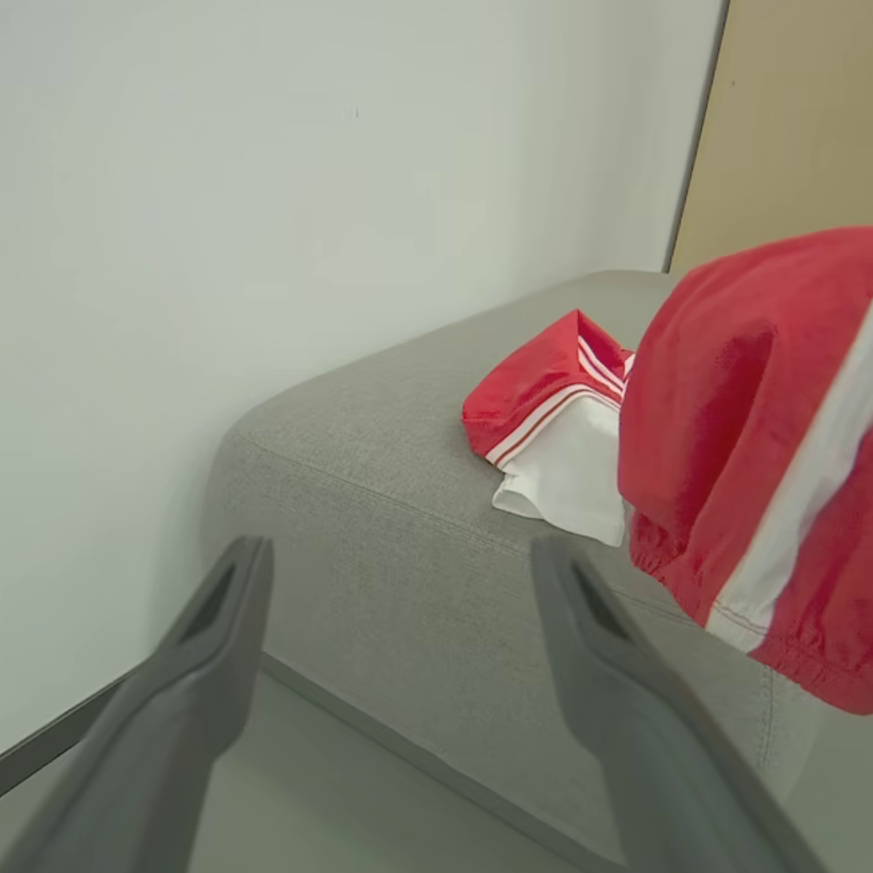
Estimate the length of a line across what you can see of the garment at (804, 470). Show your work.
Physical size ≈ 17.5 cm
Endpoints: (775, 669), (840, 229)
Size in pixels = √((840 - 775)² + (669 - 229)²) = 445 px
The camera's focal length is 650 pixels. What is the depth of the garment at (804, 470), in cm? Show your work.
Distance = focal length · physical size / size in pixels = 650 · 17.5 / 445 = 25.6 cm
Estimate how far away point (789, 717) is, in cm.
42.1
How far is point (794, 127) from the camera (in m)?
1.509
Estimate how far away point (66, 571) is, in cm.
60.8
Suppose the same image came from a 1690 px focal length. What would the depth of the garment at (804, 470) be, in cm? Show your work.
Distance = focal length · physical size / size in pixels = 1690 · 17.5 / 445 = 66.5 cm
